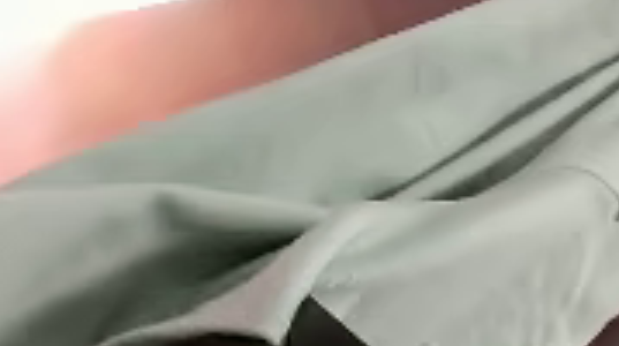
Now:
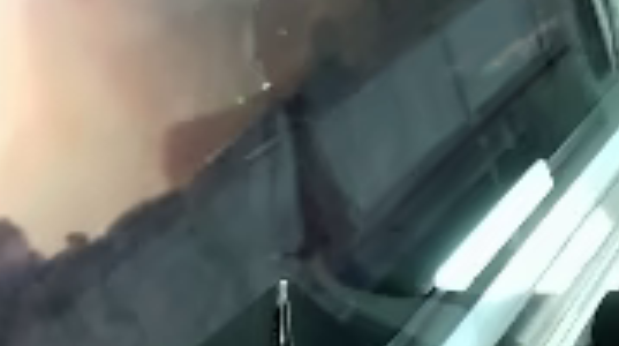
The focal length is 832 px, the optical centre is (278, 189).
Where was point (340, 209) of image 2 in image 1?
out of view
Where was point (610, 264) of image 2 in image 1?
out of view
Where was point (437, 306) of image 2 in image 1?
out of view
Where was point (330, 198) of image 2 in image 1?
out of view
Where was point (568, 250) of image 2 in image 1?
out of view
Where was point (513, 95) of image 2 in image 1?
out of view
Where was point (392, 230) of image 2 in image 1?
out of view
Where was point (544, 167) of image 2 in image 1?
out of view
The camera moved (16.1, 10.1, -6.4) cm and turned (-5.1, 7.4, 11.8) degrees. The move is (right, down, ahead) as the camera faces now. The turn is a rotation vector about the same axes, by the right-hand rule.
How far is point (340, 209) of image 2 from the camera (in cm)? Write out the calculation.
Match in image 1: out of view, so can't triangulate
Depth ≈ 58.9 cm
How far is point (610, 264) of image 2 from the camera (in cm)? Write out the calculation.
Match in image 1: out of view, so can't triangulate
Depth ≈ 80.7 cm
